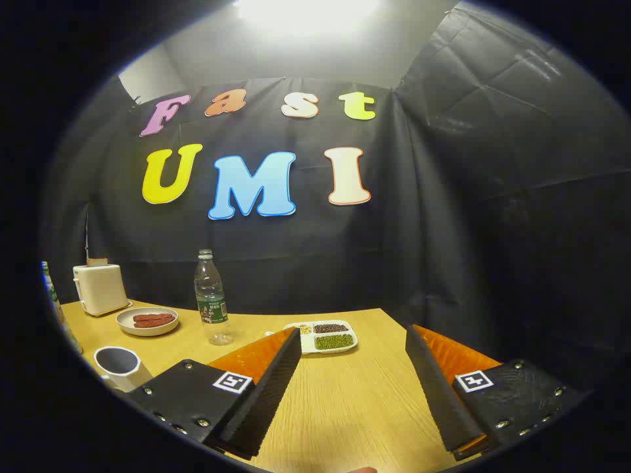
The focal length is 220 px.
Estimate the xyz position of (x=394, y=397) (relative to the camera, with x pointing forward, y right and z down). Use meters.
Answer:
(0.189, 0.087, 0.242)

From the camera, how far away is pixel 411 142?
0.752 m

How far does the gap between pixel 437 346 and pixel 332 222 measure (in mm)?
703

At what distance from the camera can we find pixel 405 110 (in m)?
0.779

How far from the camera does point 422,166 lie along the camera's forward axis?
69.8 cm

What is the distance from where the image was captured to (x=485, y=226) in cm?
46.6

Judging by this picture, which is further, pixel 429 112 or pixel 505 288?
pixel 429 112

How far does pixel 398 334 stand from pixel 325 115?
100.8cm

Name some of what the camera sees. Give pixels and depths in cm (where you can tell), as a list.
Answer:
- white toaster (99,289)
- bowl (147,321)
- clear plastic bottle (212,305)
- wooden table (351,401): 19.7 cm
- white cup (118,366)
- green bottle (56,302)

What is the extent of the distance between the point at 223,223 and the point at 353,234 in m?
0.491

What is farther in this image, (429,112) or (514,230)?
(429,112)

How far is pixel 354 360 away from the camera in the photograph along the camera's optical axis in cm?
30.6

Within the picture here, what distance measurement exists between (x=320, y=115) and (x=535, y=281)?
107.8 centimetres

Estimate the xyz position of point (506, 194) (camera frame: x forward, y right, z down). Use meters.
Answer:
(0.383, 0.480, -0.137)

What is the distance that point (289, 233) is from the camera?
0.777 m

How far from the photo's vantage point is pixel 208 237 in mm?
747

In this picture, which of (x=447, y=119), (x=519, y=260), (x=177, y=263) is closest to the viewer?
(x=519, y=260)

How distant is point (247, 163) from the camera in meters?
0.800
